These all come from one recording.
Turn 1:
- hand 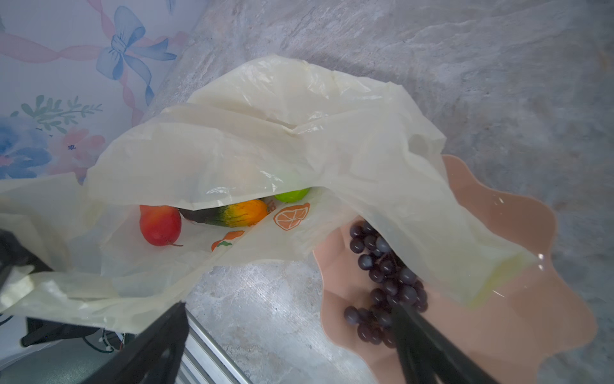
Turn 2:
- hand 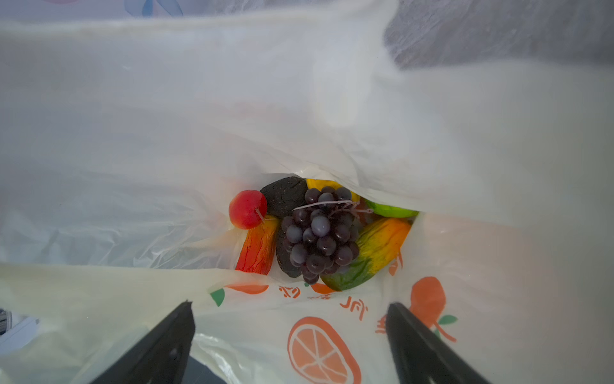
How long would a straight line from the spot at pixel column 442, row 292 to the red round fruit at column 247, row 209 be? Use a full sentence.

The real-world distance between the spot at pixel column 442, row 292 and the red round fruit at column 247, row 209 is approximately 21.7 centimeters.

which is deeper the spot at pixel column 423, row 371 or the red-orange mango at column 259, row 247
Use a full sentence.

Of the spot at pixel column 423, row 371 and the red-orange mango at column 259, row 247, the one with the larger depth is the red-orange mango at column 259, row 247.

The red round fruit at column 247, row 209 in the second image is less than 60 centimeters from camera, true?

yes

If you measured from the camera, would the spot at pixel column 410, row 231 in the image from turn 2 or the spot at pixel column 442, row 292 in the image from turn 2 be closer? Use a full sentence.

Of the spot at pixel column 410, row 231 in the image from turn 2 and the spot at pixel column 442, row 292 in the image from turn 2, the shallower in depth is the spot at pixel column 442, row 292 in the image from turn 2.

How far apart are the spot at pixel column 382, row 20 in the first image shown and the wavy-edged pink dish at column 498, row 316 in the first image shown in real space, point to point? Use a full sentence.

The distance of the spot at pixel column 382, row 20 in the first image shown from the wavy-edged pink dish at column 498, row 316 in the first image shown is about 43.6 centimeters.

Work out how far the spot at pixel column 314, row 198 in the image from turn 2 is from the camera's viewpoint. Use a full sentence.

As far as I can tell, the spot at pixel column 314, row 198 in the image from turn 2 is 23.2 centimeters from the camera.

